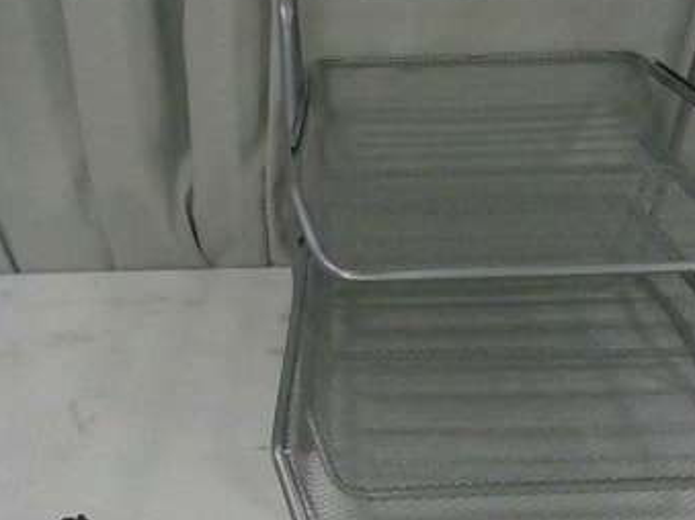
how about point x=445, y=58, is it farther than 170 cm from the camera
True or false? False
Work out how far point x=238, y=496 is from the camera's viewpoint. Approximately 48.5 cm
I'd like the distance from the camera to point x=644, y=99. Approximately 72.4 cm
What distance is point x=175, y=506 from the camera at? Approximately 47.8 cm
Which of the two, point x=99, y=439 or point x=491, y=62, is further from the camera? Point x=491, y=62
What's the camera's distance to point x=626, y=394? Approximately 56.3 cm
